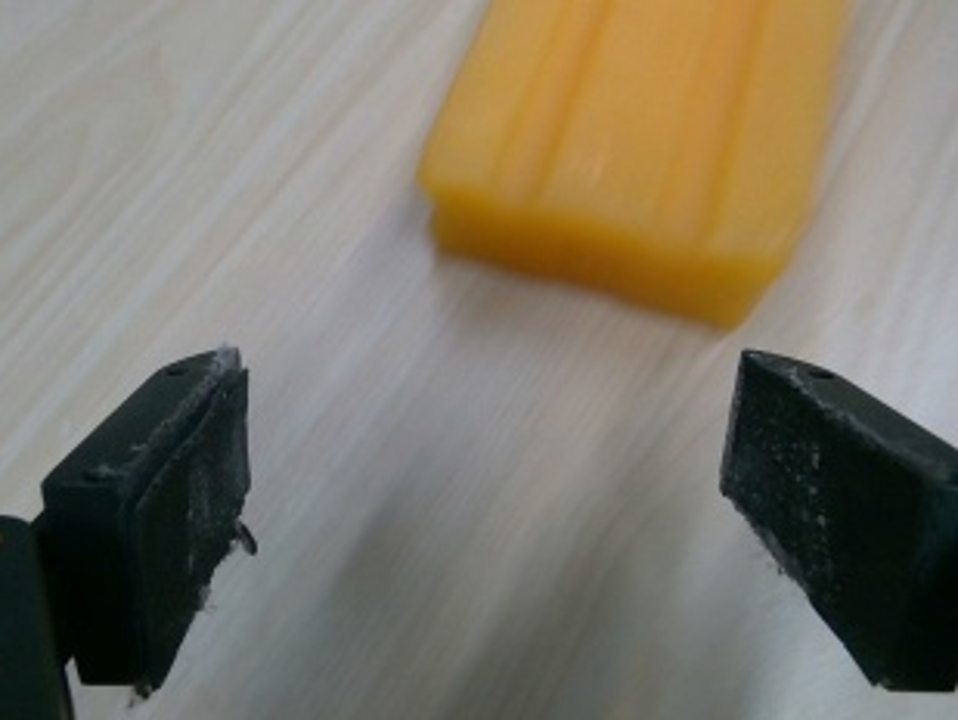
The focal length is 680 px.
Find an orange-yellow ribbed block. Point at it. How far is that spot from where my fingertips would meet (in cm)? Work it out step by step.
Where the fingertips would meet: at (485, 392), depth ≈ 11.4 cm
Orange-yellow ribbed block: at (621, 153), depth ≈ 12.7 cm
Ahead = object depth − fingertip depth = 12.7 − 11.4 = 1.3 cm
Right of the fingertips ≈ 2.7 cm
Down from the fingertips ≈ -4.4 cm
Distance = √(ahead² + right² + down²) = √(1.3² + 2.7² + (-4.4)²) = 5.3 cm
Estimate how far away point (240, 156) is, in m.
0.170
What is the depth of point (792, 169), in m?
0.124
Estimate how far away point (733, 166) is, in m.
0.125
